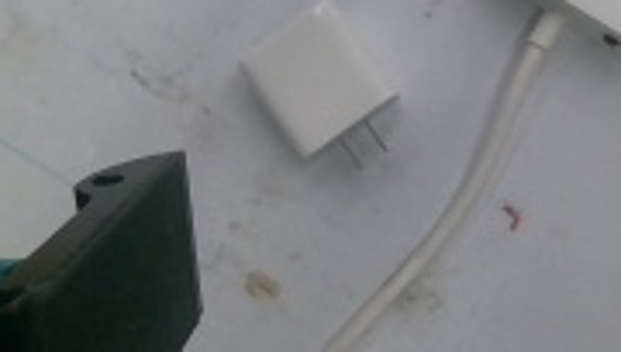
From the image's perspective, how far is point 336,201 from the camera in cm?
33.0

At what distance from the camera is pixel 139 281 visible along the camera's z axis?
0.311 feet

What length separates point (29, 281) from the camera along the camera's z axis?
0.250 feet

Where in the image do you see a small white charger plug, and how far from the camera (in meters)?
(322, 84), 0.305 meters

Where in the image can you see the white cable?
(412, 274)

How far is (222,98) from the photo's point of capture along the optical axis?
0.339 m

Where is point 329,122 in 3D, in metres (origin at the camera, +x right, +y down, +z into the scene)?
(0.009, -0.021, 0.304)

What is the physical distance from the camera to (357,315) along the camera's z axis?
0.326 m

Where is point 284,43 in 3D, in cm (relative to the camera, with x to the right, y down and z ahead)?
(-0.9, -5.4, 30.9)

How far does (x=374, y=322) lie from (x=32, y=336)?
26.4 cm

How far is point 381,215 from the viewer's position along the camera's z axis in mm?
326

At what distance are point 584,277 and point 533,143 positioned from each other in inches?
2.45

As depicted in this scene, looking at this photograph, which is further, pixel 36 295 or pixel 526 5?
pixel 526 5

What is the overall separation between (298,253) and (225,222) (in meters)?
0.035

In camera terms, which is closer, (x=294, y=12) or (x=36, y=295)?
(x=36, y=295)

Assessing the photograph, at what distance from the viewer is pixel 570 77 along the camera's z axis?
0.309 metres

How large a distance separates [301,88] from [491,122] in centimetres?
8.2

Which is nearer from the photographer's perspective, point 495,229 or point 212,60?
point 495,229

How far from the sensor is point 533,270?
0.313 meters
